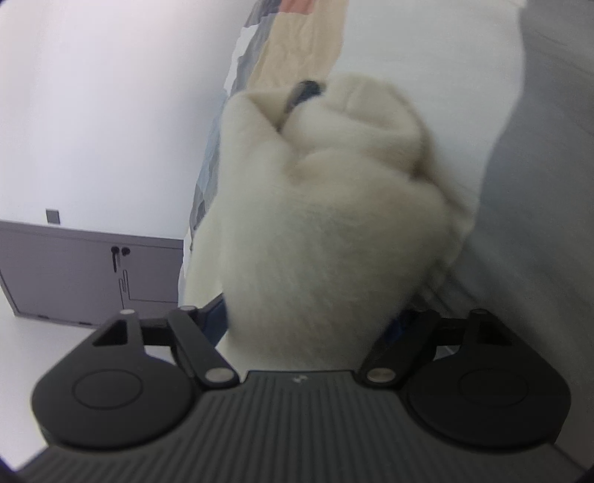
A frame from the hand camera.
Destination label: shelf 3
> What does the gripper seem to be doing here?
handling a piece of fabric
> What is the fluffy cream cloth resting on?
The fluffy cream cloth is on a patterned fabric surface with grey and white areas.
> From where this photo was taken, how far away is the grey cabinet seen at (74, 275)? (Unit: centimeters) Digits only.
122.1
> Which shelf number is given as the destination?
shelf 3
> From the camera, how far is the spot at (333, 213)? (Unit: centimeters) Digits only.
8.3
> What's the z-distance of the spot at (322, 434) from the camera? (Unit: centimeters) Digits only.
4.0
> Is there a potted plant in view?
No, there is no potted plant in view.
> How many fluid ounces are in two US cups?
16 fluid ounces
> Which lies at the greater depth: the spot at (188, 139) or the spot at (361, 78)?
spot at (188, 139)
